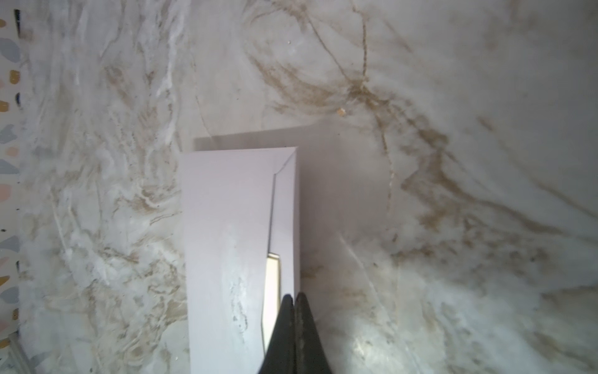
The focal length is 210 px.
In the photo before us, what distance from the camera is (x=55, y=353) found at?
0.35 metres

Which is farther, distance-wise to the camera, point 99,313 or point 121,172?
point 99,313

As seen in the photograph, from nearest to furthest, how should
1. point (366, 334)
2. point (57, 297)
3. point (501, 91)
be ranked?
point (501, 91) < point (366, 334) < point (57, 297)

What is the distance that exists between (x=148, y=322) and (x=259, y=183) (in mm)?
206

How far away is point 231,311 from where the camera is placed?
160 millimetres

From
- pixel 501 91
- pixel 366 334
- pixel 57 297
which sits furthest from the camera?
pixel 57 297

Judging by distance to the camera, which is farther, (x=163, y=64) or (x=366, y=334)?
(x=163, y=64)

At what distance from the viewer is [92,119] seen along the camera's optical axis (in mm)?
270

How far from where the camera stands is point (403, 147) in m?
0.11

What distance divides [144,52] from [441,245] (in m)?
0.29

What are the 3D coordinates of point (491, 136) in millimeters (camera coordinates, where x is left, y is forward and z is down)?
(-89, 95, -20)

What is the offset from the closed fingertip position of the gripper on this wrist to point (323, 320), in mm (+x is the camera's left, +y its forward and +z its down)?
(-19, 39, 30)

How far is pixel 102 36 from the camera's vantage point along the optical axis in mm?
253

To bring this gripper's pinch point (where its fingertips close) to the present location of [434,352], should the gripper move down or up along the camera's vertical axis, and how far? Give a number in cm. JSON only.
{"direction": "down", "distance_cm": 2.9}

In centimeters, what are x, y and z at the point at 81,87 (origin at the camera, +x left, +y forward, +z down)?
(28.7, 28.3, -12.4)

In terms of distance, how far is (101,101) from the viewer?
25.8cm

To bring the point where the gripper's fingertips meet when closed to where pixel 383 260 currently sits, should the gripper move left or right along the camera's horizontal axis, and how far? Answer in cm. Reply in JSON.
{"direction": "right", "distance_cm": 5.0}

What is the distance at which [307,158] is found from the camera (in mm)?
136

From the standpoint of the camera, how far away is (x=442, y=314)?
104mm

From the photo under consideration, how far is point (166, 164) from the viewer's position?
0.20 metres

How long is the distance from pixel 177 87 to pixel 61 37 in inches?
11.44

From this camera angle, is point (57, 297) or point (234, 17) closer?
point (234, 17)

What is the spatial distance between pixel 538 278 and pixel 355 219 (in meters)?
0.08

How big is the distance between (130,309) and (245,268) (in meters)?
0.19

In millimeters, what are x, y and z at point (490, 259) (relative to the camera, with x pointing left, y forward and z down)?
(-89, 96, 32)

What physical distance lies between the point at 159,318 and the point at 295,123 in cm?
22.8

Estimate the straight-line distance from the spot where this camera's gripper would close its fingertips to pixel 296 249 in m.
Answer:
0.04
